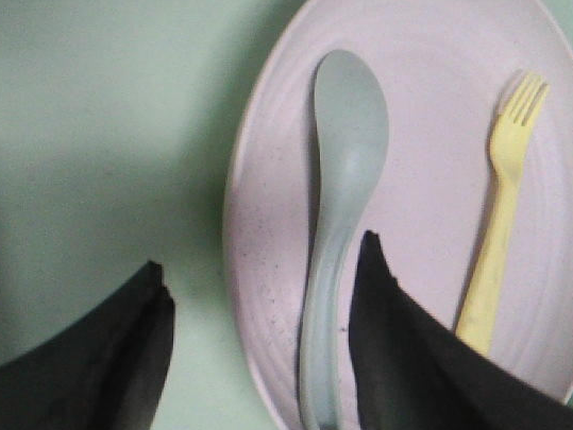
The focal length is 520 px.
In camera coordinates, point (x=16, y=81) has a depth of 5.8 inches.
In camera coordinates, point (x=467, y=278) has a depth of 10.4 inches.
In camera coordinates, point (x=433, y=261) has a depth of 9.8 inches.
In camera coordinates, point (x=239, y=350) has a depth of 7.6 inches.
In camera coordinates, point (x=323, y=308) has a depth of 8.2 inches.
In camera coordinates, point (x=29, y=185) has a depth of 5.9 inches.
